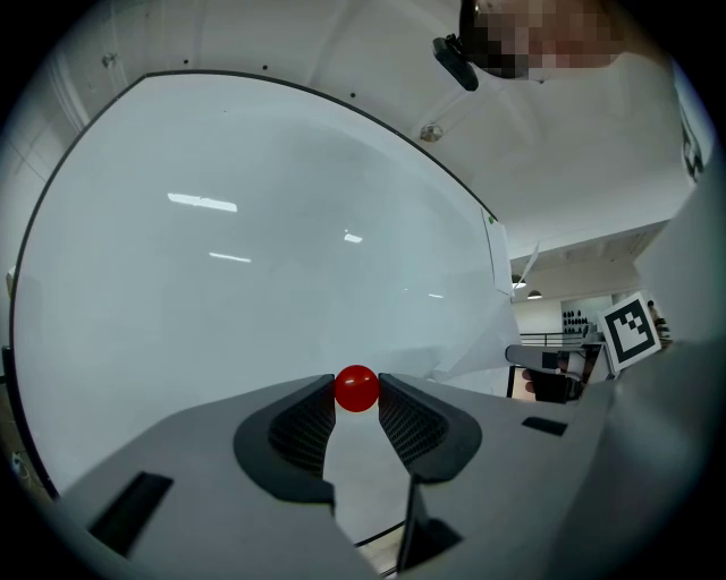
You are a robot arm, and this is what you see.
Input: does the point at x=335, y=220 sit closer to the lens than the point at x=290, y=221 does
Yes or no?
Output: No.
Input: does the point at x=410, y=176 sit closer to the lens than the point at x=388, y=324 does
Yes or no?
Output: No.
Input: does the point at x=406, y=441 sit closer to the lens than the point at x=464, y=222 does
Yes or no?
Output: Yes.
